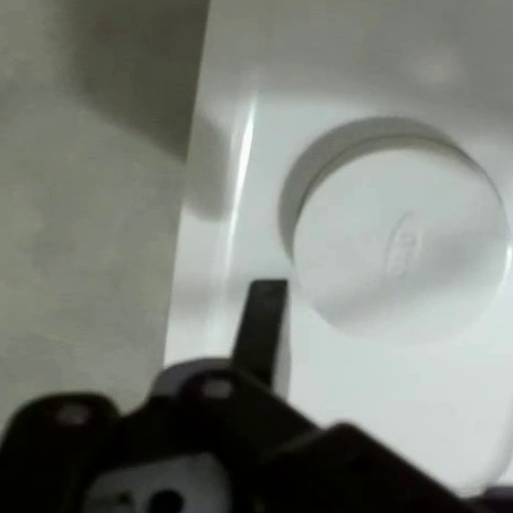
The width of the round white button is 5.1 cm.
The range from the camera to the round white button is 18.9 cm.
